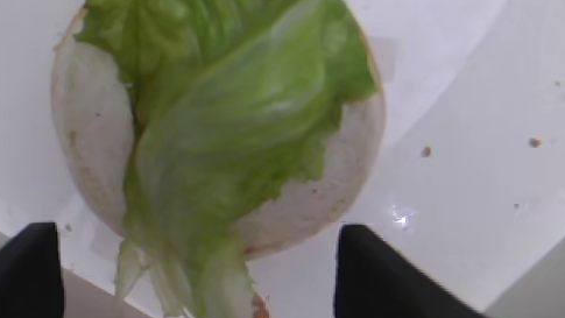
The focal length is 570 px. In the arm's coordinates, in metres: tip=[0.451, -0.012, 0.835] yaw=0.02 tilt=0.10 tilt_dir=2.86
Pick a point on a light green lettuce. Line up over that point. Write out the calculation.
Light green lettuce: at (220, 119)
Spot straight below the gripper: (208, 211)
Offset right in the picture ~ 0.004 m
Offset up in the picture ~ 0.026 m
Picture right, in the arm's axes = (cos(yaw), sin(yaw)) = (cos(0.02), sin(0.02)) = (1.000, 0.020)
Picture up, in the arm's axes = (-sin(yaw), cos(yaw)) = (-0.020, 1.000)
Move = offset right * picture right + offset up * picture up = 0.004 * (1.000, 0.020) + 0.026 * (-0.020, 1.000) = (0.003, 0.026) m
New position = tip + move = (0.451, -0.012) + (0.003, 0.026) = (0.454, 0.014) m
Distance to move = sqrt(0.003**2 + 0.026**2) = 0.026 m
Lined up before the move (within 0.02 m)? 0.026 >= 0.02, so no
